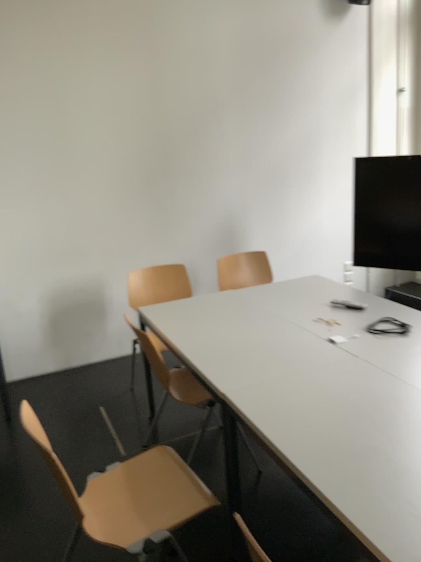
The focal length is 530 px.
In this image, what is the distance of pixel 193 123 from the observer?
4.05m

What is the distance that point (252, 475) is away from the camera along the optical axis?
259 centimetres

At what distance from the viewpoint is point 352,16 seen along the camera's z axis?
14.4 feet

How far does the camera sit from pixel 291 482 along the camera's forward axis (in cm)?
246

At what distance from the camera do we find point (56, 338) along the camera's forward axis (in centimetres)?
395

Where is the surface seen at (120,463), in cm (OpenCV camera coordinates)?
(-35, 71, 203)

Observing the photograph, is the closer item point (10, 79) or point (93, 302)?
point (10, 79)

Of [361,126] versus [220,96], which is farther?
[361,126]

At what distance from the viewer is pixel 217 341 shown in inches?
94.2

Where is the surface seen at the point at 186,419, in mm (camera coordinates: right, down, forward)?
(-145, 828, 3145)

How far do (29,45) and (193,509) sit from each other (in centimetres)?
309

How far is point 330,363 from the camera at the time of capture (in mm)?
2079

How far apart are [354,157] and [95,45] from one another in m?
2.23

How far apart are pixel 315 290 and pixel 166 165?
1.66 m

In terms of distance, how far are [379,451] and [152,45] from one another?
10.8 feet

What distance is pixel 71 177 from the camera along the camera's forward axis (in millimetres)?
3741

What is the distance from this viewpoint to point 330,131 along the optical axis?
4.57 m

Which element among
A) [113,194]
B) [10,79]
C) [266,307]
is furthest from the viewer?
[113,194]

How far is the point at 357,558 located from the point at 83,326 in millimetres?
2657

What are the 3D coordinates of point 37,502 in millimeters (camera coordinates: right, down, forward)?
(-822, 1051, 2492)

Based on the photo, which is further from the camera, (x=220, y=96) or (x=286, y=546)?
(x=220, y=96)

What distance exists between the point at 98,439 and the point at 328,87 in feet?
11.0

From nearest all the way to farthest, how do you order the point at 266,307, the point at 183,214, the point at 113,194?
the point at 266,307 → the point at 113,194 → the point at 183,214
